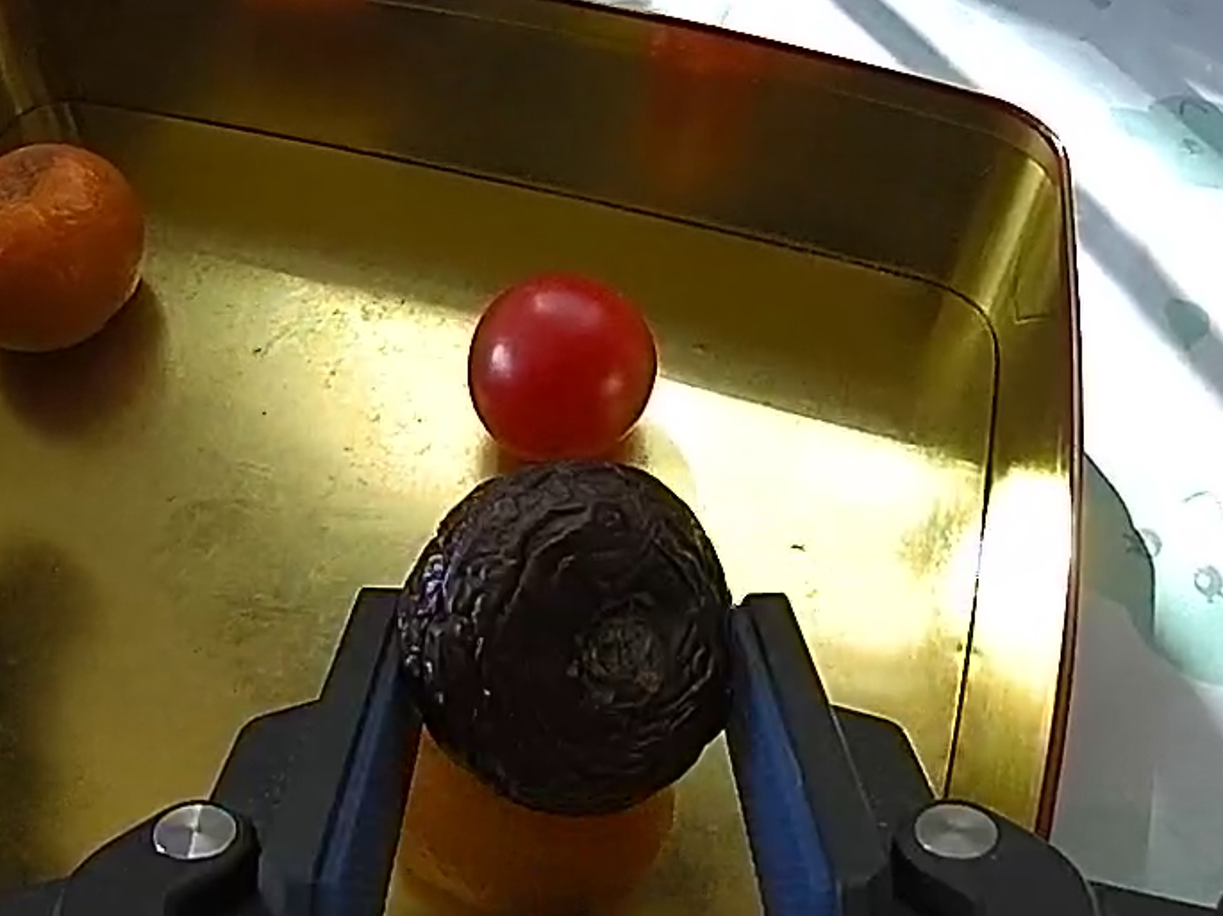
To focus on the wrinkled dark fruit at column 561, row 616 instead of the cherry tomato at column 561, row 359, should a photographer set the lens nearer or farther? nearer
If your eyes travel up the frame, which of the cherry tomato at column 561, row 359 or the wrinkled dark fruit at column 561, row 616 is the final one they meet? the cherry tomato
